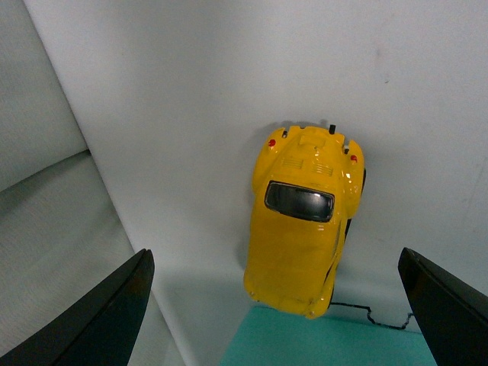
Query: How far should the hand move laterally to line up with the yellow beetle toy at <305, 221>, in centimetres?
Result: Probably 1.5 cm right.
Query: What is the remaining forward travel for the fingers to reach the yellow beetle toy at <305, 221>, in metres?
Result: Around 0.017 m forward.
